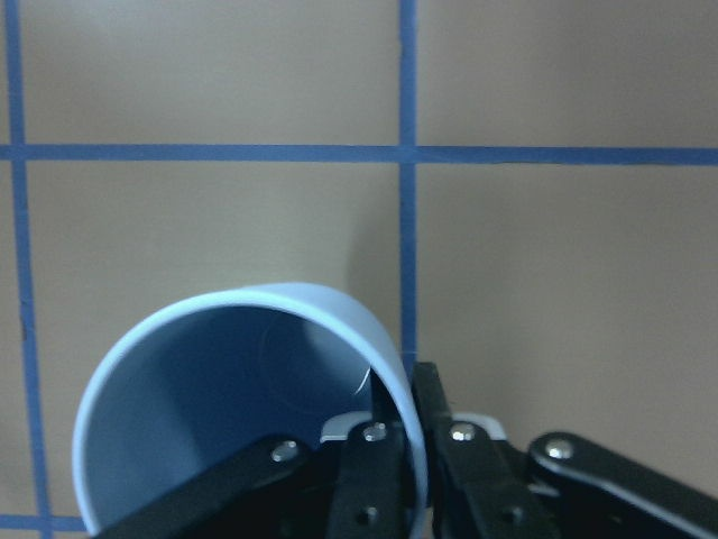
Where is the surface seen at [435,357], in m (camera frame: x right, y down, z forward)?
(0.043, 0.050, 0.304)

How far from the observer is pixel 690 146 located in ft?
0.954

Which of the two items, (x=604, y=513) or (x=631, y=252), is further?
(x=631, y=252)

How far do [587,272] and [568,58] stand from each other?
12.1 centimetres

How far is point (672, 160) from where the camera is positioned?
0.952 ft

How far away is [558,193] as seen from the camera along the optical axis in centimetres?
29.6

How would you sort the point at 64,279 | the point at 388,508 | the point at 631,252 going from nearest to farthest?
the point at 388,508 < the point at 631,252 < the point at 64,279

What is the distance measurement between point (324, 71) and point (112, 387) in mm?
223

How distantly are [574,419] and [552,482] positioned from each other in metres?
0.221

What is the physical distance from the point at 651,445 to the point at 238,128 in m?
0.301

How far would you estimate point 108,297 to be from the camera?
31.6cm

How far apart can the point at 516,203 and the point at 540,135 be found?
0.041 metres

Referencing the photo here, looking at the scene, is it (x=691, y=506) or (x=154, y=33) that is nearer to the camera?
(x=691, y=506)

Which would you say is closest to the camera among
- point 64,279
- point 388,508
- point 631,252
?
point 388,508

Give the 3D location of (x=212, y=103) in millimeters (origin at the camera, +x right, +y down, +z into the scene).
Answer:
(-88, -98, 306)

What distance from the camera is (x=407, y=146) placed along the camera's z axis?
299 mm

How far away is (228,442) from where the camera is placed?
7.48 inches

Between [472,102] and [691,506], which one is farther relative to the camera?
[472,102]

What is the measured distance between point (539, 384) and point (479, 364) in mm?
36

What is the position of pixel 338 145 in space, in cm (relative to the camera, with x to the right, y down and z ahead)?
(-1.4, -7.3, 30.1)

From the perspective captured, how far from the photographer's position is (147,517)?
0.290 ft

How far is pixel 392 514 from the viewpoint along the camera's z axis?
0.085 meters

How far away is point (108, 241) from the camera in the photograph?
315mm
